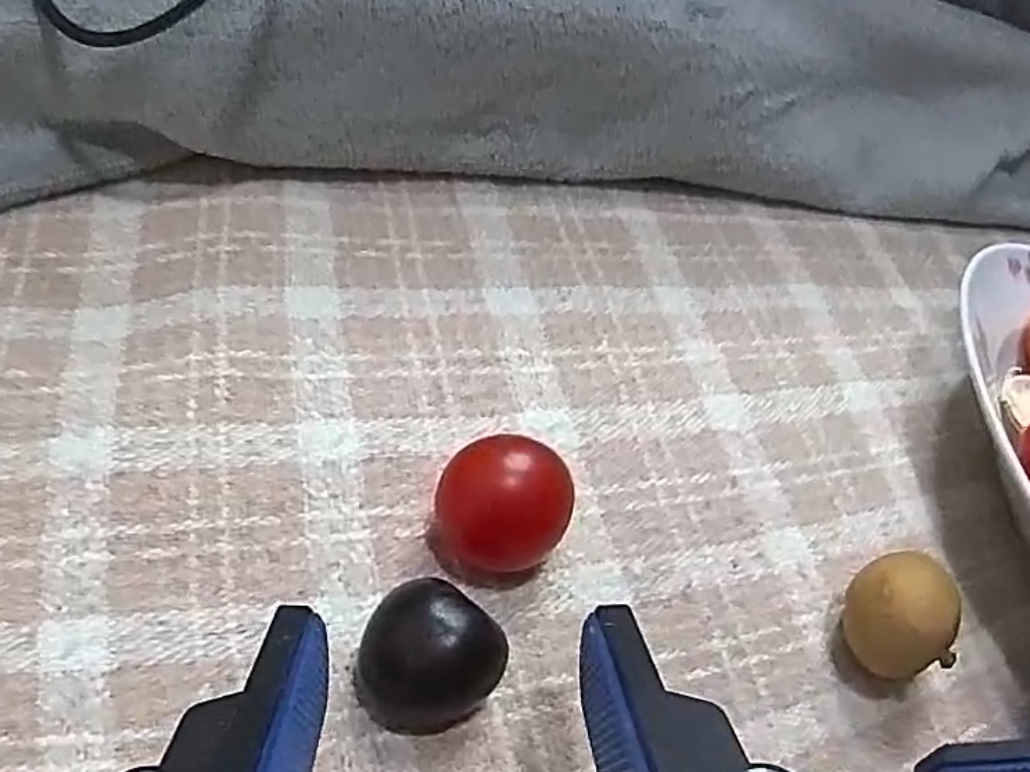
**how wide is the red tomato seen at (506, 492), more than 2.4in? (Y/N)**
N

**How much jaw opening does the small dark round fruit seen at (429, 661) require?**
Looks like 0.9in.

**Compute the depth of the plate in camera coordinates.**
Somewhere near 9.2in.

